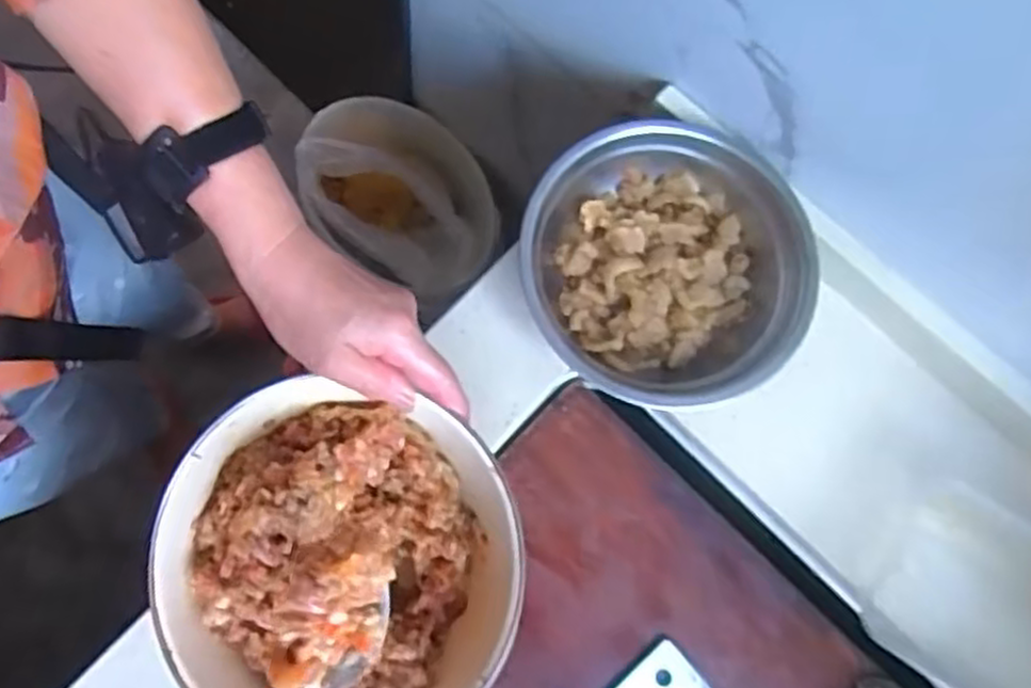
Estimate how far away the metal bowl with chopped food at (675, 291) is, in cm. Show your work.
Edge pixels: (520, 263), (818, 263)
Physical size ≈ 19.8 cm
Size in the image = 818 - 520 = 298 px
Focal length ≈ 780 px
Distance from the camera = focal length · physical size / size in the image = 780 · 19.8 / 298 = 51.8 cm
